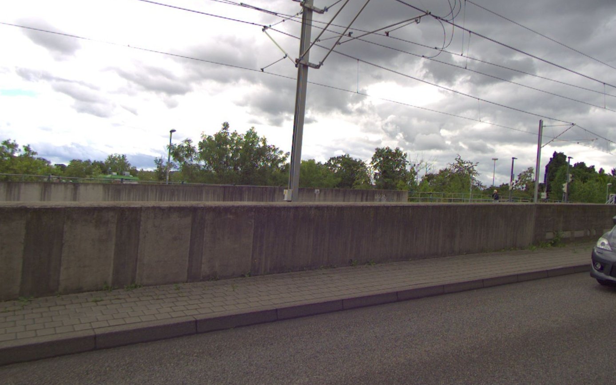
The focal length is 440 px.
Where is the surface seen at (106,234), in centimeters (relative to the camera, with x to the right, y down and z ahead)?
(-249, 50, 519)

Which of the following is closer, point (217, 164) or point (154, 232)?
point (154, 232)

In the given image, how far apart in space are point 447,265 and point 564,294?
5.64 ft

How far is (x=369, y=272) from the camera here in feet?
23.3

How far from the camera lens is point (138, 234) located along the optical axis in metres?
5.43

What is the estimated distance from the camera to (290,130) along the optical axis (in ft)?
45.8

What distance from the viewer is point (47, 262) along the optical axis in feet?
15.7

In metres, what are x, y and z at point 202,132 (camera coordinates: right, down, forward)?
(-7.36, -3.98, 29.80)

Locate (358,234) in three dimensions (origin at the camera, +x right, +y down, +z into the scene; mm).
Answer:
(867, 711, 7819)

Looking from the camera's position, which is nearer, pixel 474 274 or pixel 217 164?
pixel 474 274

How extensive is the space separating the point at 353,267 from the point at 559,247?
6.42m

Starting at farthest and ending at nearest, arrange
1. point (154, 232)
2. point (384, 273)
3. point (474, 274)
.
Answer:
point (474, 274) → point (384, 273) → point (154, 232)

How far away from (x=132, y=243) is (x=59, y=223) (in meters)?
0.89

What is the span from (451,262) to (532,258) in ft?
7.10

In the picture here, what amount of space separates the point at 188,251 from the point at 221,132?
2272cm

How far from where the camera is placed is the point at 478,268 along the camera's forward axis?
7937mm

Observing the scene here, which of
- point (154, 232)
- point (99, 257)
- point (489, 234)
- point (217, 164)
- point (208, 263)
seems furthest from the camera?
point (217, 164)

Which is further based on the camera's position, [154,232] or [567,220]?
[567,220]

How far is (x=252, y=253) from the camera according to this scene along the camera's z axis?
6465mm

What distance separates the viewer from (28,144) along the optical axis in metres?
34.6

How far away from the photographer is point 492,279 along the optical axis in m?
7.63

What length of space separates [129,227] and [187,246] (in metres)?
0.85

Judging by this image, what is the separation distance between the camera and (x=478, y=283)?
744 cm
